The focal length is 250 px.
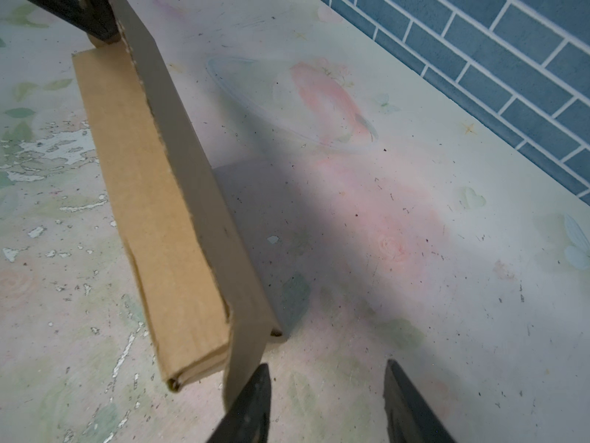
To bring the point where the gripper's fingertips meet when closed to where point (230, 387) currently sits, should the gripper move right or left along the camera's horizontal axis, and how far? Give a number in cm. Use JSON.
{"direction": "left", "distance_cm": 3.2}

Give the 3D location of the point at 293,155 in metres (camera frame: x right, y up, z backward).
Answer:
(0.001, 0.082, -0.341)

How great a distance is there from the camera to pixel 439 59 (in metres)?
0.437

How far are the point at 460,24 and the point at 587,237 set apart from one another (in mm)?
369

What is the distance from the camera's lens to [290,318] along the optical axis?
251mm

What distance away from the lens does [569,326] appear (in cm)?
26.4

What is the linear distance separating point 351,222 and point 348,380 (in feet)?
0.527

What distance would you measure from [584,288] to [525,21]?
358 millimetres

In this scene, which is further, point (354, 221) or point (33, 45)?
point (33, 45)

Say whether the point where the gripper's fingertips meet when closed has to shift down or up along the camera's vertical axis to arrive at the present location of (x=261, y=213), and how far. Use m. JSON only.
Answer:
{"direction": "up", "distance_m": 0.061}

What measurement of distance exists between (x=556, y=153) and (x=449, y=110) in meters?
0.188

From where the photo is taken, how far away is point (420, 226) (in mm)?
309

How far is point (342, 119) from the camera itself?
1.247ft

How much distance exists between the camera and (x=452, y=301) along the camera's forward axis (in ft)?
0.881

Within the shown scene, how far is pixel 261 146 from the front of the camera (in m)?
0.344

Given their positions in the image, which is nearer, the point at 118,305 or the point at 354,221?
the point at 118,305

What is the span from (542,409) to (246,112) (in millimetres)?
484

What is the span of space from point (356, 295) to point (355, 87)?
12.72 inches

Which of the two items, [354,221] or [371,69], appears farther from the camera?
[371,69]

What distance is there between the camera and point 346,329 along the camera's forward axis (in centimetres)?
24.9

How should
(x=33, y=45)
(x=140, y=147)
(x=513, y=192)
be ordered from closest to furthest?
(x=140, y=147), (x=513, y=192), (x=33, y=45)

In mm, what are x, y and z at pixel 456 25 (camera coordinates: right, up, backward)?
(267, 302, -393)

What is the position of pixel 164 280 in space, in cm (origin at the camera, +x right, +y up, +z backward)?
(-5.6, -2.4, -11.5)

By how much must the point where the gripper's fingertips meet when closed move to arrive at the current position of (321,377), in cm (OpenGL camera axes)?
(1.5, -8.4, -13.8)

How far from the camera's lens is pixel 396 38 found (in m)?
0.478

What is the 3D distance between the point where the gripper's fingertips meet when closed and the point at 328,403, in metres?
0.166

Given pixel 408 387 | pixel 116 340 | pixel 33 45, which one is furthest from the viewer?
pixel 33 45
